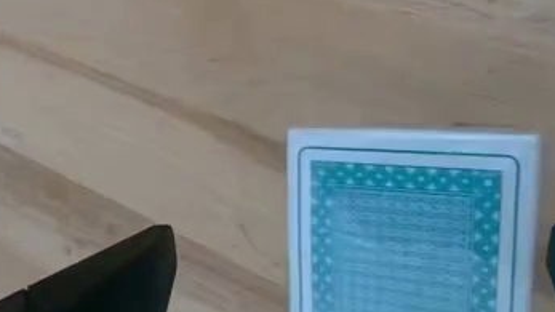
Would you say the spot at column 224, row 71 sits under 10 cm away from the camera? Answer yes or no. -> no
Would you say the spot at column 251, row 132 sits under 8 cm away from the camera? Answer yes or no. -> no
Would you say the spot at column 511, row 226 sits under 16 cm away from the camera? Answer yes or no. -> yes
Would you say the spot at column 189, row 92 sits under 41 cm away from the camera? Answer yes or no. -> yes
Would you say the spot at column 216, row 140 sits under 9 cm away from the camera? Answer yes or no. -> no
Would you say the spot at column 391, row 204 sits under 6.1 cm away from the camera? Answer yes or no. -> no
